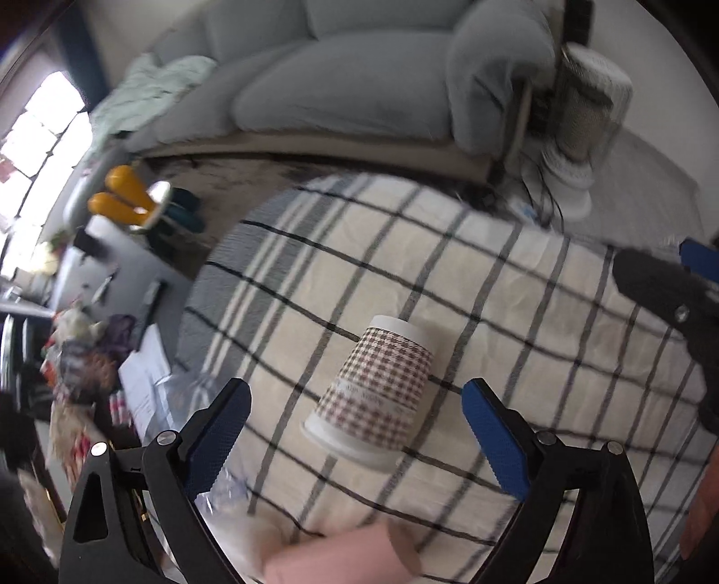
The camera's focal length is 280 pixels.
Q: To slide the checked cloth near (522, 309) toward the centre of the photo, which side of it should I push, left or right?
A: right
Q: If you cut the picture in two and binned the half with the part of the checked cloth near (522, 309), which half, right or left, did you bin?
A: right
